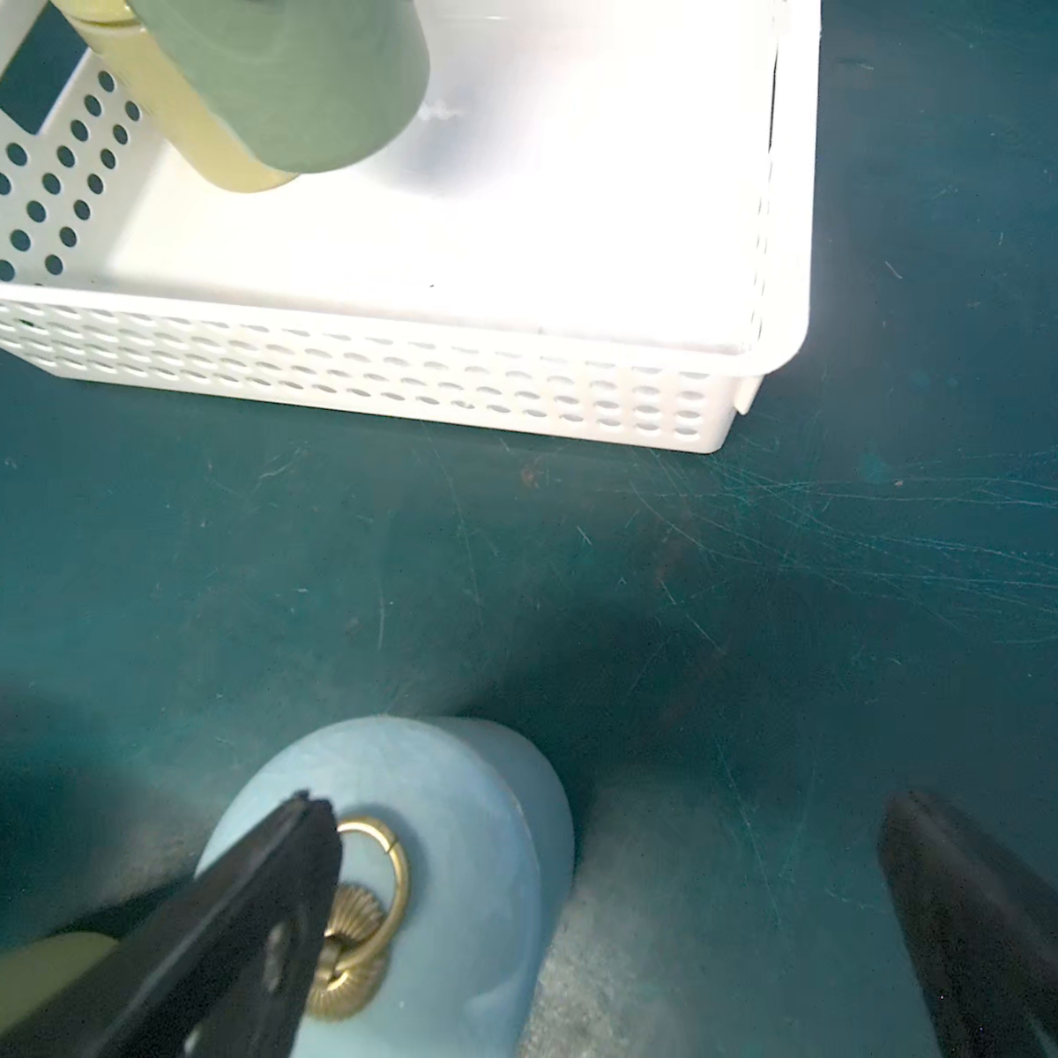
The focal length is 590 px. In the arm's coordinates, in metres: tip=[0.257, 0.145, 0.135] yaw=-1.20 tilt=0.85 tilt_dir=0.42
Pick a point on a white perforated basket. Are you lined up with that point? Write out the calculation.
White perforated basket: at (548, 270)
Where the gripper would land if it went straight down: (619, 799)
Gap right in the image ≈ -0.034 m
Gap up in the image ≈ 0.220 m
Image right, in the arm's axes = (cos(yaw), sin(yaw)) = (cos(-1.20), sin(-1.20)) = (0.362, -0.932)
Image up, in the arm's axes = (-sin(yaw), cos(yaw)) = (0.932, 0.362)
Move = gap right * image right + gap up * image up = -0.034 * (0.362, -0.932) + 0.220 * (0.932, 0.362) = (0.193, 0.111) m
Goal = tip + move = (0.257, 0.145) + (0.193, 0.111) = (0.450, 0.256) m
Distance to move = sqrt(0.193^2 + 0.111^2) = 0.223 m
Lined up (within 0.02 m)? 0.223 >= 0.02, so no
